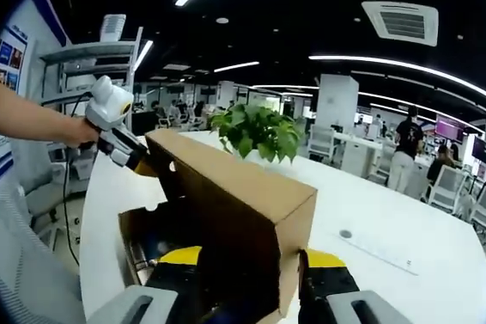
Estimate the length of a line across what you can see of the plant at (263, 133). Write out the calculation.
Physical size ≈ 35.0 cm
Edge pixels: (211, 126), (299, 139)
Apparent size = √((299 - 211)² + (139 - 126)²) = 89 px
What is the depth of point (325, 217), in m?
0.51
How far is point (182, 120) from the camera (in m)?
5.18
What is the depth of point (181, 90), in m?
5.54
